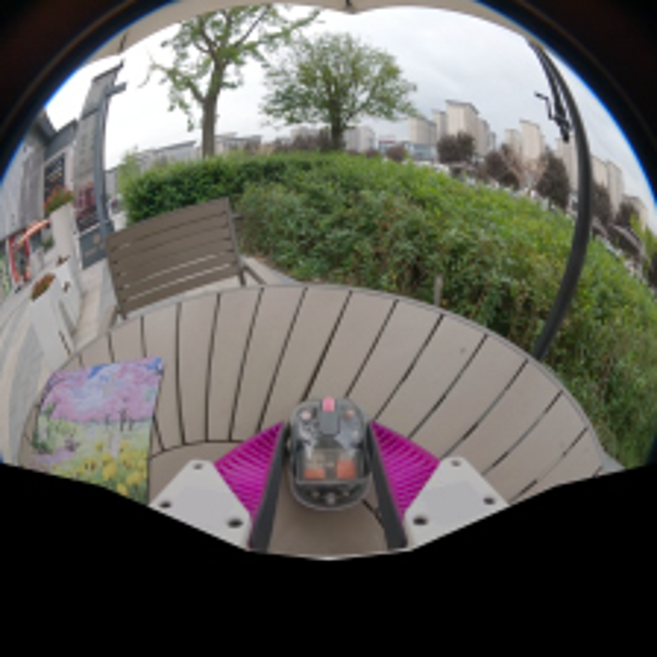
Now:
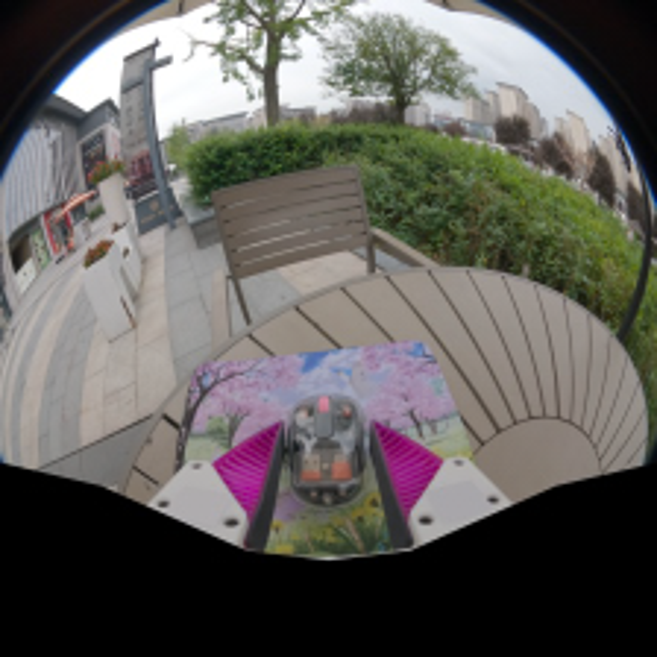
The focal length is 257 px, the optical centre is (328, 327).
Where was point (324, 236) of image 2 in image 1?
[198, 268]
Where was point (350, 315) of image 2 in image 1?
[137, 337]
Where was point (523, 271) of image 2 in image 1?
[436, 283]
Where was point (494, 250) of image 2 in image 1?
[403, 266]
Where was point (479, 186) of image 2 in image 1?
[390, 203]
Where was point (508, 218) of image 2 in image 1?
[420, 231]
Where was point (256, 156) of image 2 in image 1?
[183, 190]
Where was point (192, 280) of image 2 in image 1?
hidden
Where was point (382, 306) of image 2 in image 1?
[161, 328]
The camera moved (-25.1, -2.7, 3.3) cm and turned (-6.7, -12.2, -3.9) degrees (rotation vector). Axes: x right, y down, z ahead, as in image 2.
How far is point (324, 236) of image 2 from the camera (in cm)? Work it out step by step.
Same point in image 1: (198, 268)
Lens distortion: too large to triangulate
Depth by eye ~ 82.5 cm
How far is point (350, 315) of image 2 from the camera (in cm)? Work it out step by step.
Same point in image 1: (137, 337)
Lens distortion: too large to triangulate
Depth by eye ~ 33.6 cm
